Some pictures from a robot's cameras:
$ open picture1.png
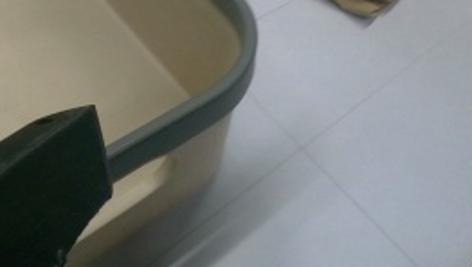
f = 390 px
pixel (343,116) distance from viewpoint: 235 millimetres
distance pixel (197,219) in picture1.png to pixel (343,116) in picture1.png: 107 millimetres
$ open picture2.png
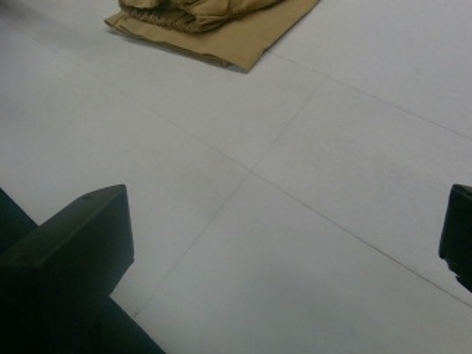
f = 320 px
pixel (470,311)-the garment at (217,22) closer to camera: pixel (470,311)
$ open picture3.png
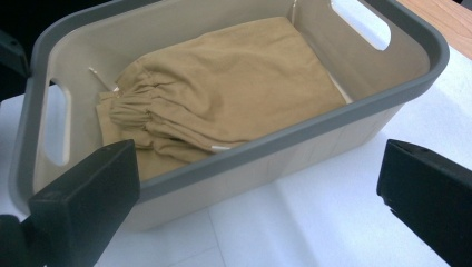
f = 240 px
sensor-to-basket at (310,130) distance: 132 millimetres
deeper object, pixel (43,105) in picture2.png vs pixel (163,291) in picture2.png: pixel (43,105) in picture2.png
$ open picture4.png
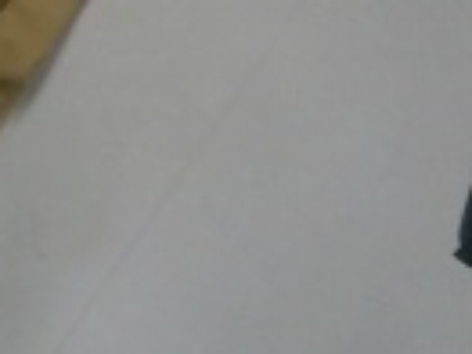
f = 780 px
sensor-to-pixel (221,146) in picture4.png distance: 218 millimetres
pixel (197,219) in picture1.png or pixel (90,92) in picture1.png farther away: pixel (90,92) in picture1.png
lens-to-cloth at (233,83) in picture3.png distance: 231 millimetres
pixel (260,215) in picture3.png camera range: 191 millimetres
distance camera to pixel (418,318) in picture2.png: 153 millimetres
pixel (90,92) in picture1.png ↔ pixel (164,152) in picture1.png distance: 120 millimetres
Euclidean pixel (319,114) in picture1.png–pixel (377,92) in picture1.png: 44 millimetres
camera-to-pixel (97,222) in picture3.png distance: 65 millimetres
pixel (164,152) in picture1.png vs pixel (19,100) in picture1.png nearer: pixel (164,152) in picture1.png
